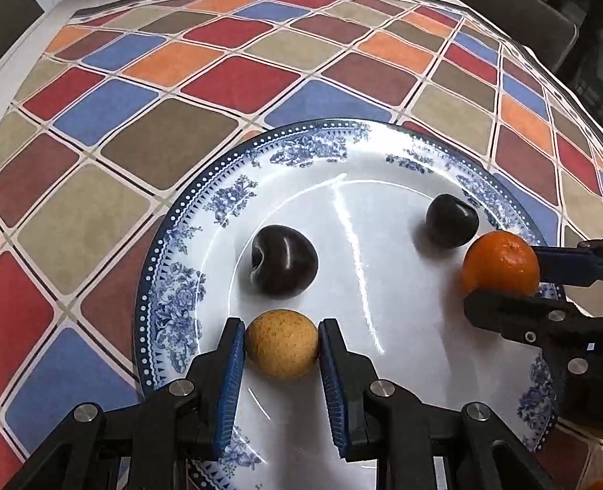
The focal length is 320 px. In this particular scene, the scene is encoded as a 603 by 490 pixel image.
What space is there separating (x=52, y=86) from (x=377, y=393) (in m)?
0.342

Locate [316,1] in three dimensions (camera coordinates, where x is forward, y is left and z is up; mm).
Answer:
(332, -26, 316)

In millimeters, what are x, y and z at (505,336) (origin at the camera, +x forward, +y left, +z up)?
(110, -84, -37)

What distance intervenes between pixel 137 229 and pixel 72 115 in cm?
13.7

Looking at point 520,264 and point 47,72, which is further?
point 47,72

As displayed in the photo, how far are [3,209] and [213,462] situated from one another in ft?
0.650

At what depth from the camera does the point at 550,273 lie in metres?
0.131

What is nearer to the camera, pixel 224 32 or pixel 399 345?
pixel 399 345

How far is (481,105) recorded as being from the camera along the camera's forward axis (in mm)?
245

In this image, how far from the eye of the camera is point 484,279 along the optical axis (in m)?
0.127

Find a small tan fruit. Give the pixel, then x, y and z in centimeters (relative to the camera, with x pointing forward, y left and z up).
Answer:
(281, 351), at (10.3, 0.6, -3.5)

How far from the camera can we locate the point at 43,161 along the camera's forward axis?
164mm

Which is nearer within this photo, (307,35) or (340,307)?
(340,307)

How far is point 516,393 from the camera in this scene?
4.69 inches

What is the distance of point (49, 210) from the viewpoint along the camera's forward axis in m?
0.147

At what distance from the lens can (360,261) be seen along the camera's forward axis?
148 mm

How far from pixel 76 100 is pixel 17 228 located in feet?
0.415

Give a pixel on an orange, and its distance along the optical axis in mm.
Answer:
[499,262], 123 mm

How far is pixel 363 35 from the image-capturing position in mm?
284
